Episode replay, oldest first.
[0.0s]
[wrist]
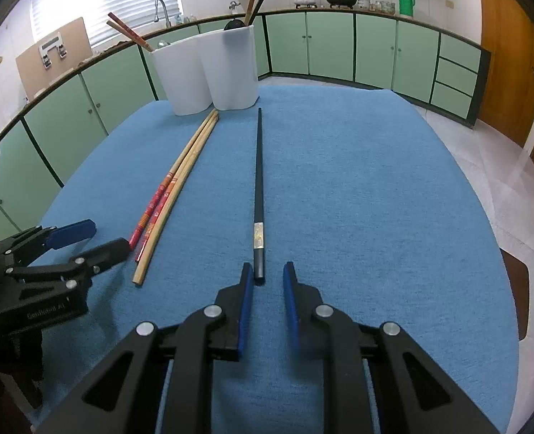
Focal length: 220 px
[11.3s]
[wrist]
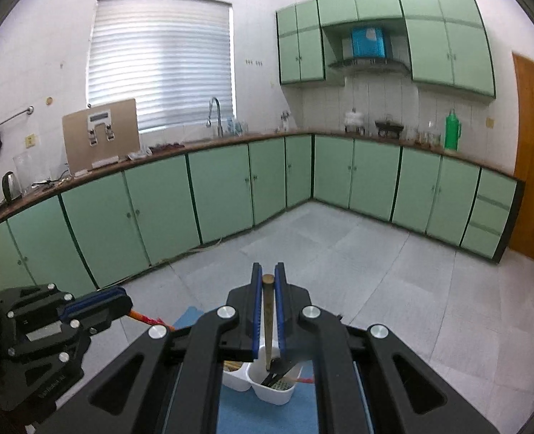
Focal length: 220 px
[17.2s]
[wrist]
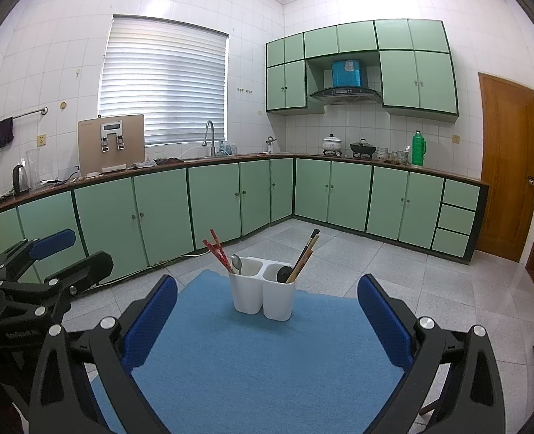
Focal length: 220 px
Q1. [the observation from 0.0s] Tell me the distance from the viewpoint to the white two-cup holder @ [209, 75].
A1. Close to 25.0 centimetres.

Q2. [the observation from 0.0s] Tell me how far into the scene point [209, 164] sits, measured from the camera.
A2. Looks like 20.7 centimetres.

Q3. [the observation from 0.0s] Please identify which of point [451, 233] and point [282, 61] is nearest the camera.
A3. Point [451, 233], by the look of it.

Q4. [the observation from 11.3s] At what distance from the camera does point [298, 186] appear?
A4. 220.3 centimetres.

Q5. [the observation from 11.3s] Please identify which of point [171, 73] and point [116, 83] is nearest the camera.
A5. Point [116, 83] is closer to the camera.

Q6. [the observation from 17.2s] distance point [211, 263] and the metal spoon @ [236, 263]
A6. I get 126.4 centimetres.

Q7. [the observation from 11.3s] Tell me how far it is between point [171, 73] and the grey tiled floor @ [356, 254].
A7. That's roughly 212.6 centimetres.

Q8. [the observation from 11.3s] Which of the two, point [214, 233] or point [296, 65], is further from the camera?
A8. Point [296, 65], by depth.

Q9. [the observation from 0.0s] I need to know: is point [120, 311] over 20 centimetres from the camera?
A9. No

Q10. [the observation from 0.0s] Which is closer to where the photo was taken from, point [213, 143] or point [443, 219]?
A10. Point [443, 219], by the look of it.

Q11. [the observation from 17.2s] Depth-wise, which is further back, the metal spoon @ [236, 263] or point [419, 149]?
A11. Point [419, 149] is farther.

